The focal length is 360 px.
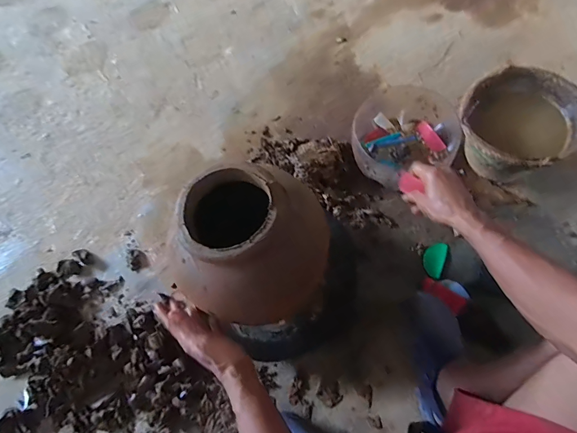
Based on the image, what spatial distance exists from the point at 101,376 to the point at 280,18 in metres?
1.091

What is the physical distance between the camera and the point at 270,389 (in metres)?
0.758

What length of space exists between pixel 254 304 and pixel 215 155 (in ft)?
1.860

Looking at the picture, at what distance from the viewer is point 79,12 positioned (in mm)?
1292

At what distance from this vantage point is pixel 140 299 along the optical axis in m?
0.884

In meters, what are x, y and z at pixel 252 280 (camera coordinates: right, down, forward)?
(-0.048, 0.089, 0.514)

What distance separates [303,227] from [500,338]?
503mm

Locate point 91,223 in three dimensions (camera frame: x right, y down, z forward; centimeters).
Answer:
(-49.8, 1.8, 97.3)

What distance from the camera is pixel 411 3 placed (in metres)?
1.133

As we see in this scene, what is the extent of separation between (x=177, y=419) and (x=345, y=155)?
685 millimetres

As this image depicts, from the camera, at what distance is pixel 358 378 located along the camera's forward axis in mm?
739

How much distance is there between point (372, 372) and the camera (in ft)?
2.409

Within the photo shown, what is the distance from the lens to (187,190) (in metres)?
0.495

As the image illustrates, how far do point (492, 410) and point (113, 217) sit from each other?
0.920m

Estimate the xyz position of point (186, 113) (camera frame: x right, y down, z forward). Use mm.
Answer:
(-284, -293, 1061)

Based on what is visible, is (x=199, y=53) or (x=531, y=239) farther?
(x=199, y=53)

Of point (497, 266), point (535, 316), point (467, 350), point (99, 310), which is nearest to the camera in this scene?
point (535, 316)

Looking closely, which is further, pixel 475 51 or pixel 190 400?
pixel 475 51

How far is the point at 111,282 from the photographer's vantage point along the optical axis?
89.7 centimetres

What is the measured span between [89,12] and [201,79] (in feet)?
1.717

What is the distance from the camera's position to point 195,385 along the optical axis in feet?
2.504

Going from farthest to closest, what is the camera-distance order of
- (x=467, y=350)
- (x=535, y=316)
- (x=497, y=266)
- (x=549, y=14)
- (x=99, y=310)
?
(x=549, y=14) → (x=99, y=310) → (x=467, y=350) → (x=497, y=266) → (x=535, y=316)

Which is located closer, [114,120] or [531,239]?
[531,239]
